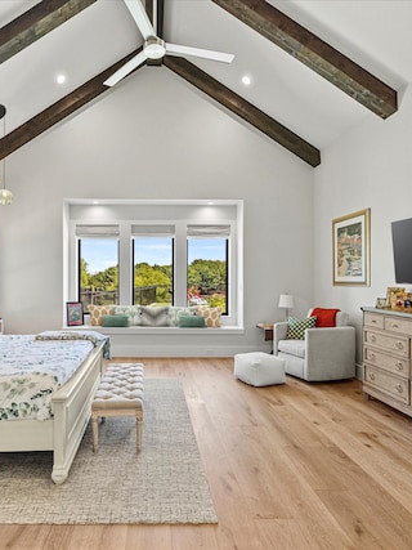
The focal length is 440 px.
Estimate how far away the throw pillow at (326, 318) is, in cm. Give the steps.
Edge pixels: (309, 315), (337, 315)
Real size ≈ 36.7 cm
Size in the image = 337 - 309 = 28 px
Depth = focal length · real size / size in the image = 440 · 36.7 / 28 = 576.7 cm
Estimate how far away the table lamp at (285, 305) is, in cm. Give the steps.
Edge pixels: (286, 293), (286, 320)
Real size ≈ 40.1 cm
Size in the image = 320 - 293 = 27 px
Depth = focal length · real size / size in the image = 440 · 40.1 / 27 = 653.5 cm
